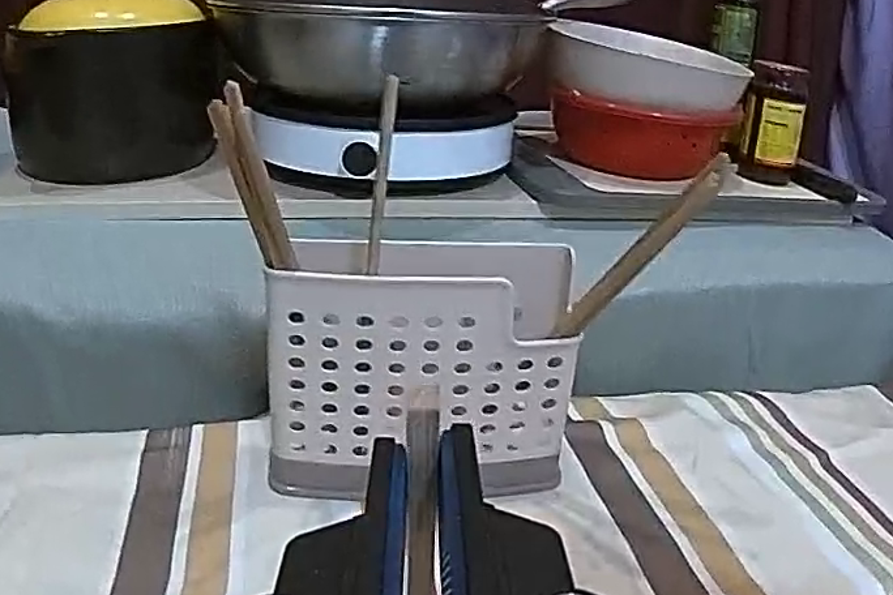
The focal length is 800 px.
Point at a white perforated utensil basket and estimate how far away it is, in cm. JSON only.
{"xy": [457, 321], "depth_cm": 44.9}
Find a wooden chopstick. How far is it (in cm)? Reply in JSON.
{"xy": [710, 180], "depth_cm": 40.0}
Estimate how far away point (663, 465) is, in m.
0.529
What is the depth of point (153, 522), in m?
0.438
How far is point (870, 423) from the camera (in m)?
0.581
